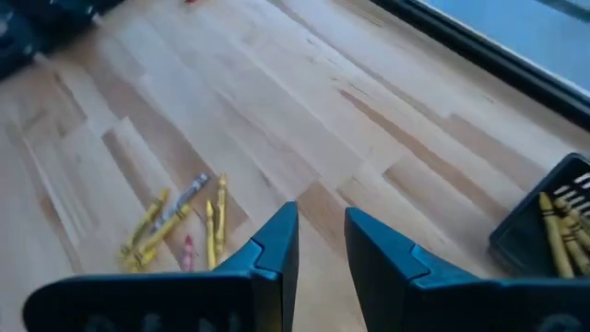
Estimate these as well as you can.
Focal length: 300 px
> As seen in the picture, which way should the gripper move horizontally to make room between itself and the black tray seen at (519,245)?
left
> If the black tray seen at (519,245) had to go to where the yellow crayon seen at (551,220) is, what would the move be in the camera's left/right, up/down and forward/back directions? In centimeters, please.
right 3.1cm, up 2.3cm, forward 0.1cm
